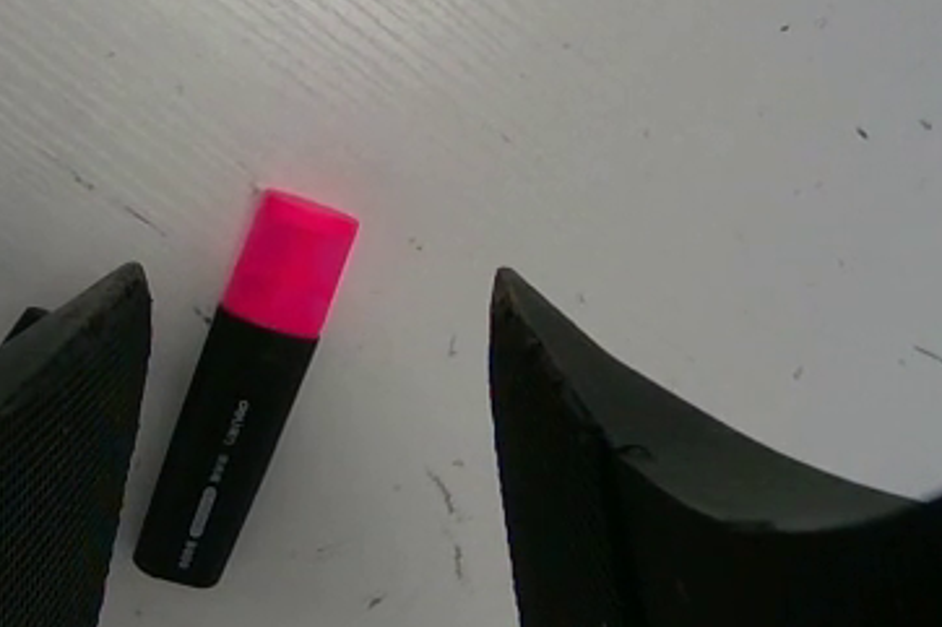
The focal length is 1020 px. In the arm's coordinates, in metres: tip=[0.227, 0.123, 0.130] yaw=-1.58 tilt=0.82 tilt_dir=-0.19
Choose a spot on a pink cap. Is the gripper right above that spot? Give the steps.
Pink cap: at (292, 258)
Where the gripper would land: (250, 202)
Offset right in the picture ≈ 0.010 m
Offset up in the picture ≈ -0.014 m
Picture right, in the arm's axes = (cos(yaw), sin(yaw)) = (cos(-1.58), sin(-1.58)) = (-0.009, -1.000)
Picture up, in the arm's axes = (-sin(yaw), cos(yaw)) = (1.000, -0.009)
Move = offset right * picture right + offset up * picture up = 0.010 * (-0.009, -1.000) + (-0.014) * (1.000, -0.009) = (-0.014, -0.010) m
Goal = tip + move = (0.227, 0.123) + (-0.014, -0.010) = (0.213, 0.113) m
Distance to move = sqrt((-0.014)^2 + (-0.010)^2) = 0.017 m
Lined up (within 0.02 m)? 0.017 < 0.02, so yes
